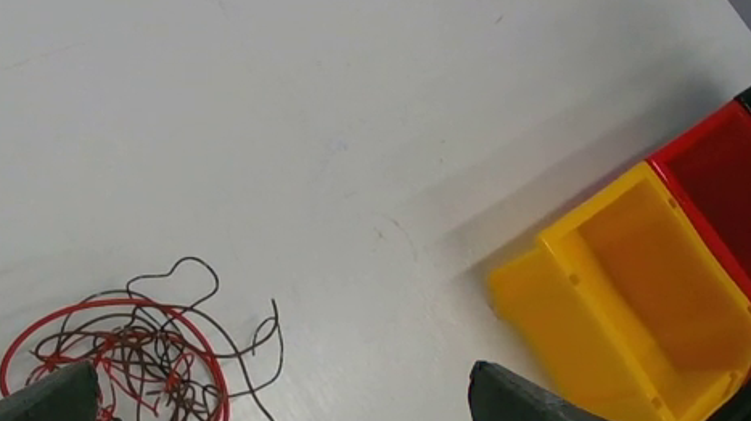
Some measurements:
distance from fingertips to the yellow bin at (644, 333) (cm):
43.4
